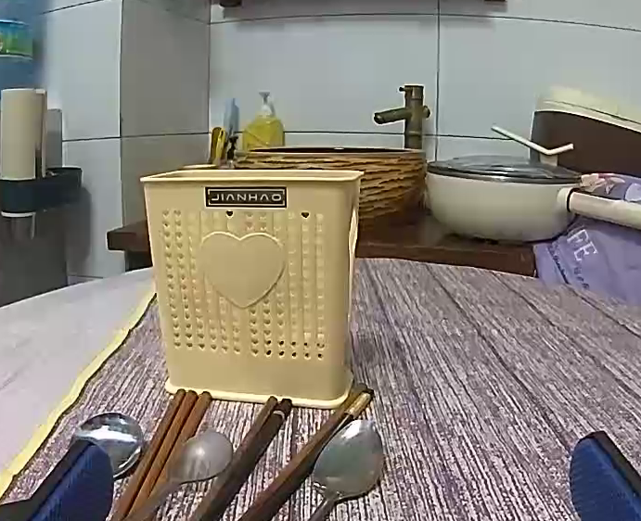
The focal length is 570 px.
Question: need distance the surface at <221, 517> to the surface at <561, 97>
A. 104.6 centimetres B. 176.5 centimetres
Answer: A

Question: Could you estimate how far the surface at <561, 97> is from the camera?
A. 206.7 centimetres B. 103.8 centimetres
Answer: B

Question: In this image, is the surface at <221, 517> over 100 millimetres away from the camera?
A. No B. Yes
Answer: B

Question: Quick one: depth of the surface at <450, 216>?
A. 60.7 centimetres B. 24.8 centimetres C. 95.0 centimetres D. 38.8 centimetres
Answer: C

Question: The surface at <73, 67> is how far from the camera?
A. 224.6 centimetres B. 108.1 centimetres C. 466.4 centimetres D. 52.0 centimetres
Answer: B

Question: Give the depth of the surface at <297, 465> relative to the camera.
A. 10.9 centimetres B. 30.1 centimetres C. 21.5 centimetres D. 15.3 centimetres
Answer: B

